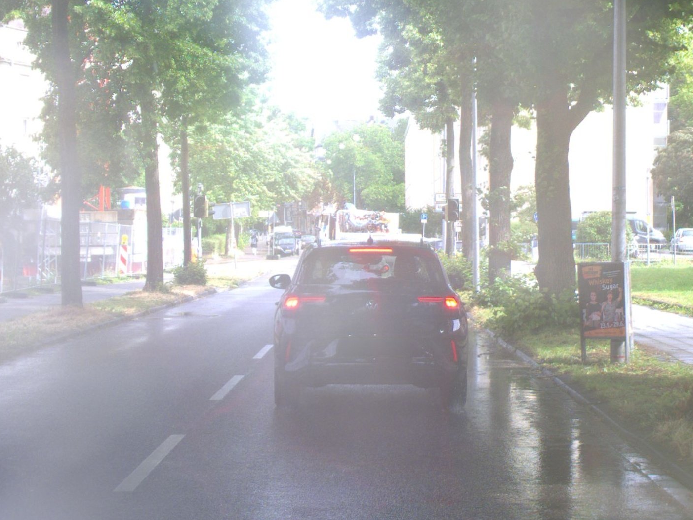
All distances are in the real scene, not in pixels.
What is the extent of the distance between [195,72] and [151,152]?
244cm

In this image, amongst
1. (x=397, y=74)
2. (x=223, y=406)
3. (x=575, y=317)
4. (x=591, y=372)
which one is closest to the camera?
(x=223, y=406)

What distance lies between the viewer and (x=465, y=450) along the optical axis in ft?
47.7

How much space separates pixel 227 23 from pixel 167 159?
12.9 feet

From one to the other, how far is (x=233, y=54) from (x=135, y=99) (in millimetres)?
3850

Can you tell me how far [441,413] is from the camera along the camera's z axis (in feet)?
48.1

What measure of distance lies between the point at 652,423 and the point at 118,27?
30.3 meters

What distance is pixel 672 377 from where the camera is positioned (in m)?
18.6

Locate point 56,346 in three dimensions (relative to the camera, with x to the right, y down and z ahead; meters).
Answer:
(-4.46, 1.31, 26.03)

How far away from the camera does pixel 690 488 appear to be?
1093 cm

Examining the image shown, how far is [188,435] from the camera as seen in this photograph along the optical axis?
14.5m

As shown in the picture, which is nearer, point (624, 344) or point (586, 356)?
point (624, 344)

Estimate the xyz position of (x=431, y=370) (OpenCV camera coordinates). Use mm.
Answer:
(736, 953, 14687)

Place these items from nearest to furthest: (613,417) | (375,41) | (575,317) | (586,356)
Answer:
(613,417) → (586,356) → (575,317) → (375,41)

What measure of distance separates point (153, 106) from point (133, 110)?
813 millimetres

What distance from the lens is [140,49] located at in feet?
139

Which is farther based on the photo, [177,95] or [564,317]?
[177,95]

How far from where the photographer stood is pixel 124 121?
144ft

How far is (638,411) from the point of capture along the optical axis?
48.7ft

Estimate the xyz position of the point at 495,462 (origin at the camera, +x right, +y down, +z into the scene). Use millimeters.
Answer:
(1077, 1456, 12233)

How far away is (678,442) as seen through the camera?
12.1 meters

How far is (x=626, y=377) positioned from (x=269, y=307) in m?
5.35

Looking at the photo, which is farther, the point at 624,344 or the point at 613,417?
the point at 624,344
